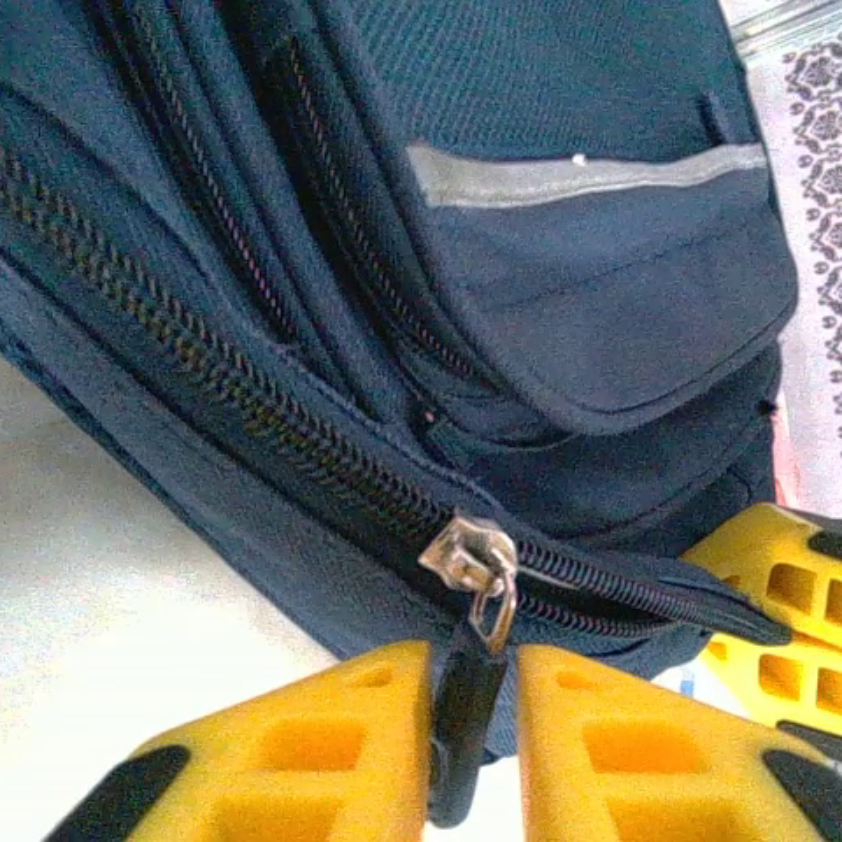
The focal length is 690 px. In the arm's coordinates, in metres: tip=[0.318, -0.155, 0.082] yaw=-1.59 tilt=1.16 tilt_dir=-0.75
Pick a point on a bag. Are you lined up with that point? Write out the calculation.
Bag: at (369, 271)
Spot straight below the gripper: (173, 663)
Offset right in the image ≈ -0.015 m (measured in the arm's xy plane; from this camera angle, the point appears right of the landing spot)
Offset up in the image ≈ 0.058 m
Image right, in the arm's axes = (cos(yaw), sin(yaw)) = (cos(-1.59), sin(-1.59)) = (-0.019, -1.000)
Image up, in the arm's axes = (-sin(yaw), cos(yaw)) = (1.000, -0.019)
Move = offset right × image right + offset up × image up = -0.015 × (-0.019, -1.000) + 0.058 × (1.000, -0.019) = (0.058, 0.014) m
New position = tip + move = (0.318, -0.155) + (0.058, 0.014) = (0.376, -0.141) m
Distance to move = √(0.058² + 0.014²) = 0.060 m
Lined up (within 0.02 m)? 0.060 ≥ 0.02, so no
